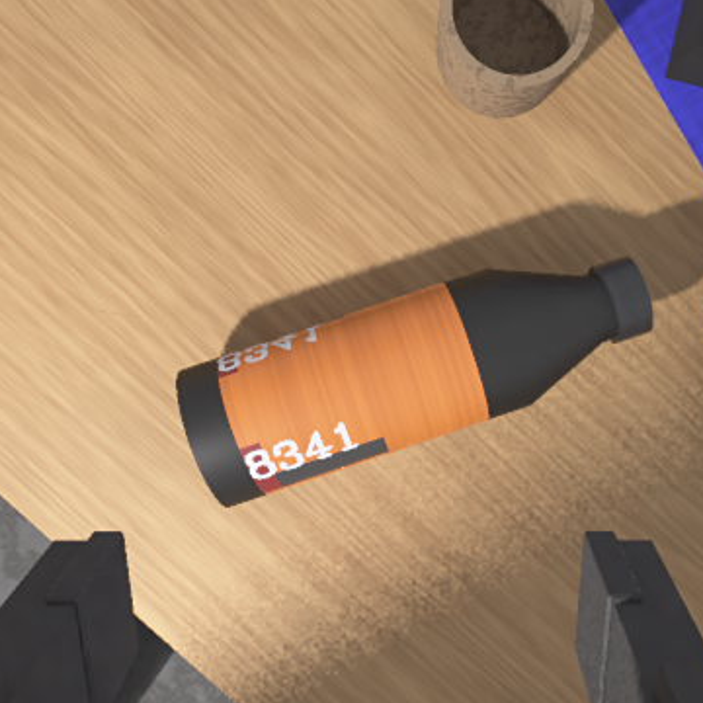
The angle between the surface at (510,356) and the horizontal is 12°.
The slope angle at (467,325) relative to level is 20°.
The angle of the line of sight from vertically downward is 2°.
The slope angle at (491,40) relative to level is 0°.
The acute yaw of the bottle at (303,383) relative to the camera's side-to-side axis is 19°.
